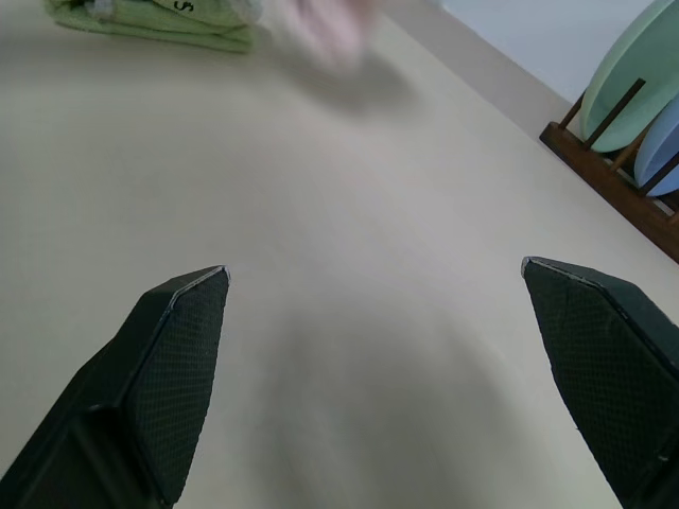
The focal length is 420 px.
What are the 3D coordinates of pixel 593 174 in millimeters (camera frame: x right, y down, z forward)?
(255, -79, 409)

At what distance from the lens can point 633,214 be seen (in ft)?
1.230

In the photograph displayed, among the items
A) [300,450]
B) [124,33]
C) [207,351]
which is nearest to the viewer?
[207,351]

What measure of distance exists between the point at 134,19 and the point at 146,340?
0.353 meters

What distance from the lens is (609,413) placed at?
7.0 centimetres

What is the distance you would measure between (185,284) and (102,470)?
0.034 metres

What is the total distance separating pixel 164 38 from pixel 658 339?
0.391m

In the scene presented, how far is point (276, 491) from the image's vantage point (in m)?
0.134

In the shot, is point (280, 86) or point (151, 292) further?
point (280, 86)

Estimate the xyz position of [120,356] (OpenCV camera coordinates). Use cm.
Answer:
(-3.2, 1.5, 6.2)

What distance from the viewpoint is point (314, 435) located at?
0.151 meters

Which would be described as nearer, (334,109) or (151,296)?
(151,296)

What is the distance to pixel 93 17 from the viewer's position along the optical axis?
0.316 meters

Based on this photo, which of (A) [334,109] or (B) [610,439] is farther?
(A) [334,109]

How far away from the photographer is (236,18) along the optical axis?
0.348 metres

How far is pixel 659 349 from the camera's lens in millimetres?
61

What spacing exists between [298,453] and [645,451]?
0.360 ft

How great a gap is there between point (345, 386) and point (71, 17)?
33.8cm

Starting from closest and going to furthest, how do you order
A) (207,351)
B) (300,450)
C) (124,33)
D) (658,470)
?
(658,470) → (207,351) → (300,450) → (124,33)

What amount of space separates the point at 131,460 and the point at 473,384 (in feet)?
0.476

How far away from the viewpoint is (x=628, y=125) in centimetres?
42.3

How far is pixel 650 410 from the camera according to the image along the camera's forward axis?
61mm

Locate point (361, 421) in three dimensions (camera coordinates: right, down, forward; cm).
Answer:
(1.0, 6.4, 16.0)
